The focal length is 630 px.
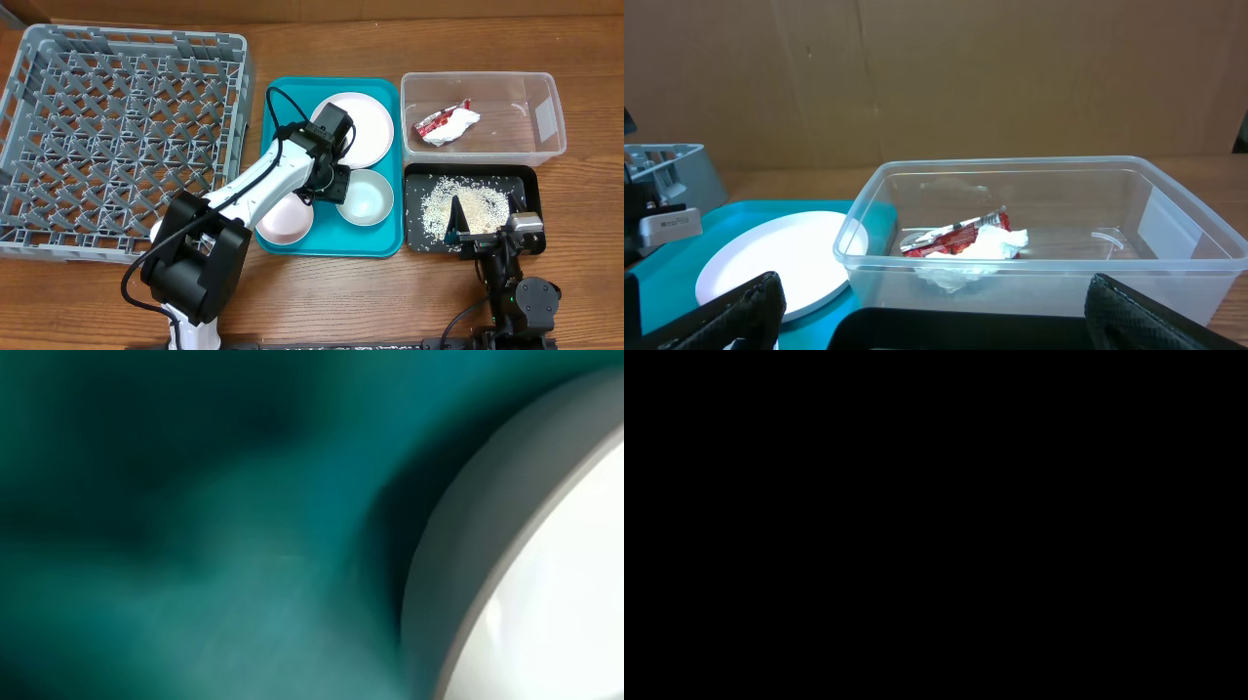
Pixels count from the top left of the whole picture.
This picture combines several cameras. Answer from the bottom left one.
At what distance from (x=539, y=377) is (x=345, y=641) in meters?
0.063

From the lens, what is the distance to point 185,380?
105 millimetres

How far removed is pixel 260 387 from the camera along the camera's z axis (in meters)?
0.106

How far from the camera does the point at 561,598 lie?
129 mm

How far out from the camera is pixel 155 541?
0.113 metres

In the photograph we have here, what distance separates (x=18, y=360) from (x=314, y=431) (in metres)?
0.048

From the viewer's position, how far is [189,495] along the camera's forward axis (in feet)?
0.365

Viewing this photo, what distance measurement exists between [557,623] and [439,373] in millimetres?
61

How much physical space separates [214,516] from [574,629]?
0.265ft

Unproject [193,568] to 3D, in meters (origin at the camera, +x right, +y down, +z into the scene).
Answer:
(-0.021, 0.008, 0.116)

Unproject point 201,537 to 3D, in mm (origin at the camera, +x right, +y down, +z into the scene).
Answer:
(-20, 2, 114)

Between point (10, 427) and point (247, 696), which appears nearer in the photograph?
point (10, 427)

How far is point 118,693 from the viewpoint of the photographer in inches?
4.86

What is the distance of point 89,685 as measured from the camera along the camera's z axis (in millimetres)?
122

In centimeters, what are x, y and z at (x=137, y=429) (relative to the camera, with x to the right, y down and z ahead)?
(-2.8, -1.6, 10.6)

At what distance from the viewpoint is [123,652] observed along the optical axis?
120 mm

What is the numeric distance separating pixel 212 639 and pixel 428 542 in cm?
4.5

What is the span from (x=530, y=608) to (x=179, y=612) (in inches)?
2.80

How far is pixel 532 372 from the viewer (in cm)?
11.2
